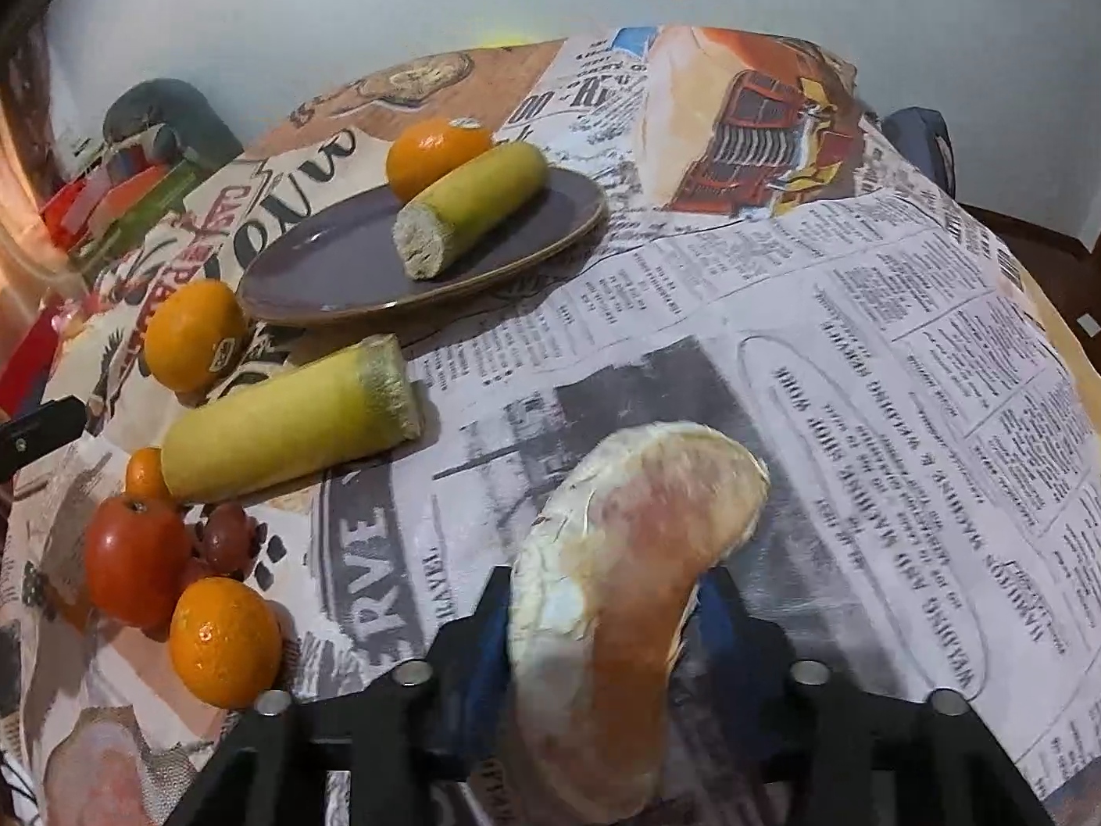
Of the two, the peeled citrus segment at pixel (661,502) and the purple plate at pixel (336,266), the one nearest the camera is the peeled citrus segment.
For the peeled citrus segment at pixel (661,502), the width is 39mm.
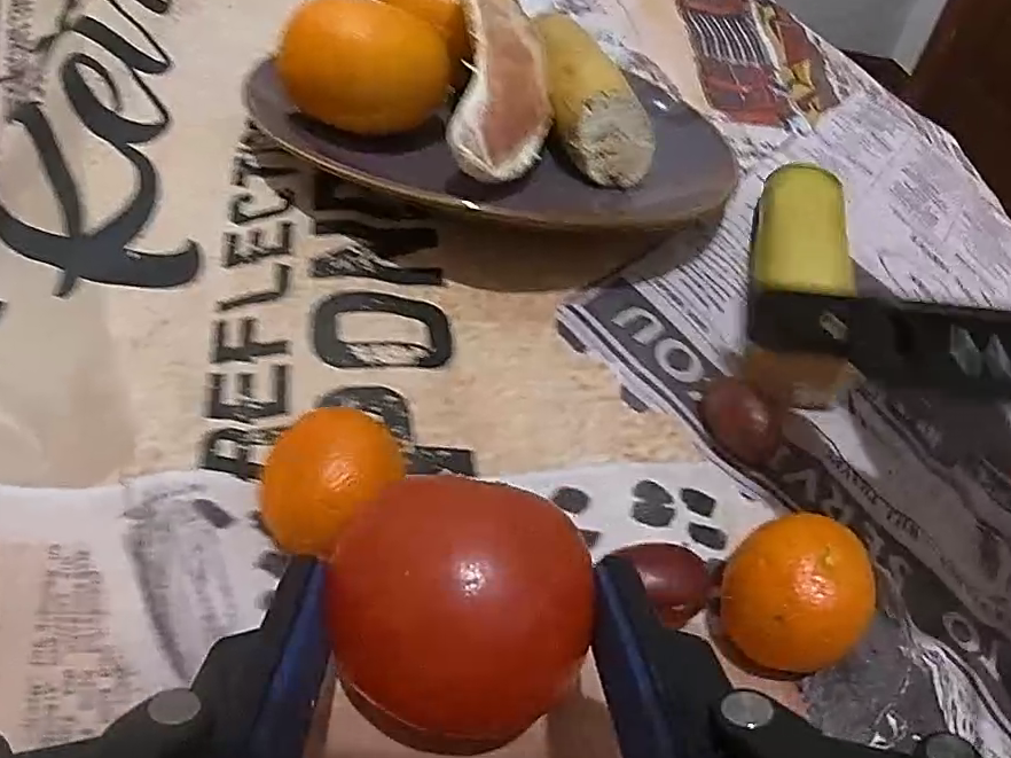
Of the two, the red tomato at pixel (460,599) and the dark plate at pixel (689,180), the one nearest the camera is the red tomato.
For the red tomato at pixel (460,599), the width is 45mm.
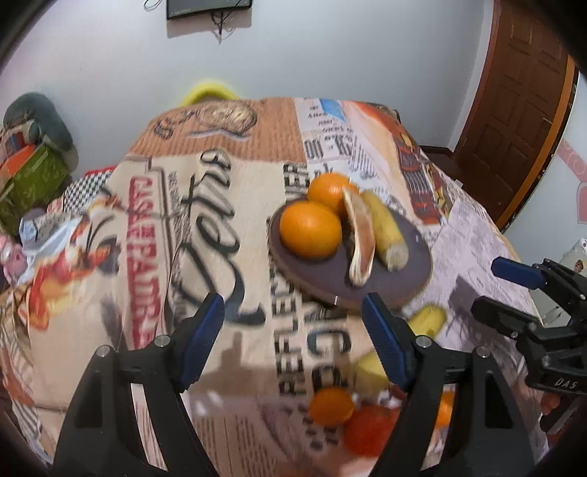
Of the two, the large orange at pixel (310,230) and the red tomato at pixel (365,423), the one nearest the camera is the red tomato.
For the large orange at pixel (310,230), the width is 61mm.
